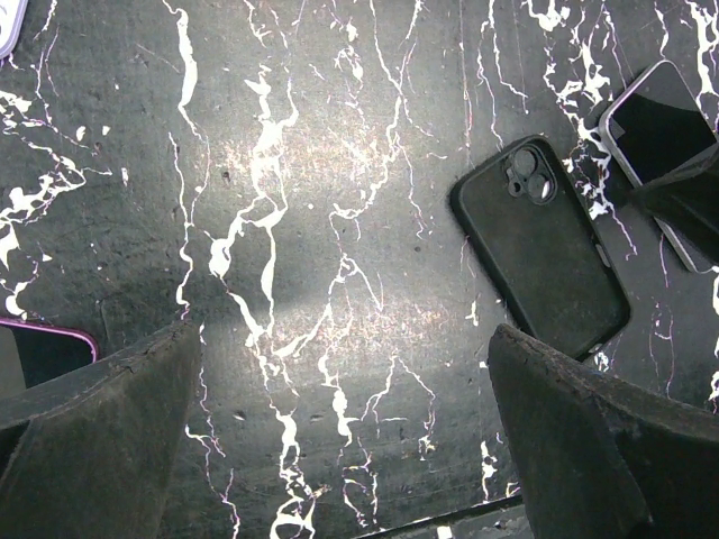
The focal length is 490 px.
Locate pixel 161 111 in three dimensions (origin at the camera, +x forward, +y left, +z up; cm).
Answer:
(24.9, 10.3, 8.2)

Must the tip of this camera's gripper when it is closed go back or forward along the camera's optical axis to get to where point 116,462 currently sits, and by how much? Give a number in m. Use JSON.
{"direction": "back", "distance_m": 0.054}

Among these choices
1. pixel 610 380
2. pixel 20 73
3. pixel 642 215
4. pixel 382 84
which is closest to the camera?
pixel 610 380

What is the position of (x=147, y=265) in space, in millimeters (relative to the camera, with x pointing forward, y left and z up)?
(253, 111, 2)

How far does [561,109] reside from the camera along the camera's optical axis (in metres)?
0.318

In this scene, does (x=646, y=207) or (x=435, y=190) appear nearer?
(x=435, y=190)

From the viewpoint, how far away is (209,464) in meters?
0.271

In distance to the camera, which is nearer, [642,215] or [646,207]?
[646,207]

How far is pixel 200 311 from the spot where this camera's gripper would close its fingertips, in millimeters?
140

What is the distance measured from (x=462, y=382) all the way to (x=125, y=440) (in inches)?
9.68

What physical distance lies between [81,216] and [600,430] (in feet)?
0.813

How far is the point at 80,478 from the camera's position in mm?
83

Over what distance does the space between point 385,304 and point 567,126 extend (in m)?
0.169

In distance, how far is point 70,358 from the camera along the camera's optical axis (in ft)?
0.794

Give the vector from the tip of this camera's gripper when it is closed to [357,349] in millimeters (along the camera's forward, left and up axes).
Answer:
(142, -4, -29)

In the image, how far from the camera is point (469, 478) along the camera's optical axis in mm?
321

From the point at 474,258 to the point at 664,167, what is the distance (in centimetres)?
15.3

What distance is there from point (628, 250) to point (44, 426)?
36.2cm

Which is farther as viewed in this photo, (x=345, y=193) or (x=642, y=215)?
(x=642, y=215)

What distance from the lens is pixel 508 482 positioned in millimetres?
330

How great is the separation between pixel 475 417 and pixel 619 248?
0.509ft

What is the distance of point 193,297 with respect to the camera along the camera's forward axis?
0.857 feet

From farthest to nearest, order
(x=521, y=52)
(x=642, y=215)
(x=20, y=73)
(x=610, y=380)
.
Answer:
(x=642, y=215) > (x=521, y=52) > (x=20, y=73) > (x=610, y=380)

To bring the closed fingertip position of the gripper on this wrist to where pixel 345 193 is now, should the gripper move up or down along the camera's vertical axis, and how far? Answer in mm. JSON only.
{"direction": "up", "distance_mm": 63}

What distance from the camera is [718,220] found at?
273 mm

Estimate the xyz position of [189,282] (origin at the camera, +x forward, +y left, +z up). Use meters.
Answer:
(0.260, 0.092, -0.007)

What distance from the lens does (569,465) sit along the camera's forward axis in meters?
0.096
